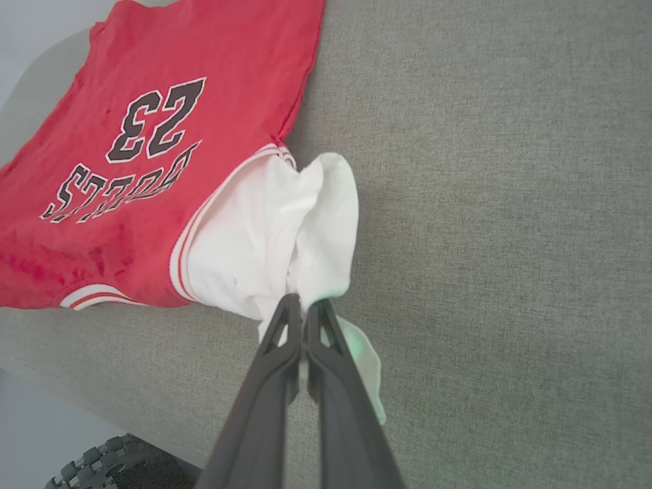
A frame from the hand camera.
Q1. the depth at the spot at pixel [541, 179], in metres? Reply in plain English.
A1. The estimated depth of the spot at pixel [541, 179] from the camera is 0.181 m.

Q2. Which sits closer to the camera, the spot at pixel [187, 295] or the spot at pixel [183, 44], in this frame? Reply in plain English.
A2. Comparing the spot at pixel [187, 295] with the spot at pixel [183, 44], the nearer to the camera is the spot at pixel [187, 295].

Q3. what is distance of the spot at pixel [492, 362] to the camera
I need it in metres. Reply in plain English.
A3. The camera is separated from the spot at pixel [492, 362] by 0.167 m.

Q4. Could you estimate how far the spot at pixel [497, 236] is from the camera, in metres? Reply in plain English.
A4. Relative to the camera, the spot at pixel [497, 236] sits at a depth of 0.179 m.

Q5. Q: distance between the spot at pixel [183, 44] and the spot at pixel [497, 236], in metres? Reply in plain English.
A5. The spot at pixel [497, 236] lies at a distance from the spot at pixel [183, 44] of about 0.332 m.

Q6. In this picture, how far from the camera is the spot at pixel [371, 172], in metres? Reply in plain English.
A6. The spot at pixel [371, 172] appears at a camera distance of 0.212 m.

